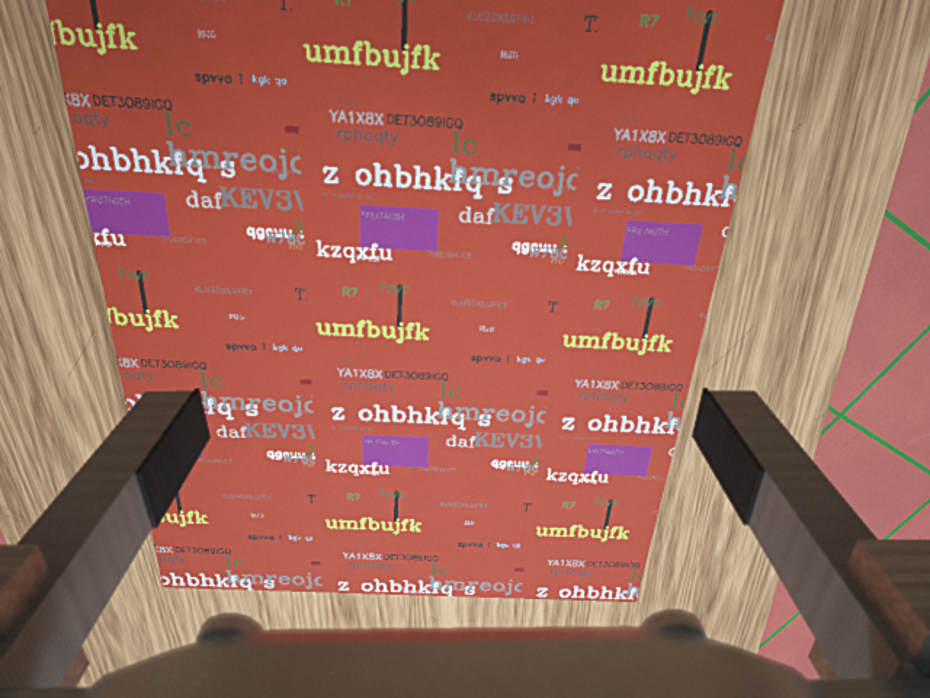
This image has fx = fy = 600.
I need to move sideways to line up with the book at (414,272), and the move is 10 millimetres left.
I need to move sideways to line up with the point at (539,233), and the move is 23 millimetres right.
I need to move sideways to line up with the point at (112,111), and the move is 82 millimetres left.
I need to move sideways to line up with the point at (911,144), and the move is 128 millimetres right.
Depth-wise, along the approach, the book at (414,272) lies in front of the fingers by 67 millimetres.
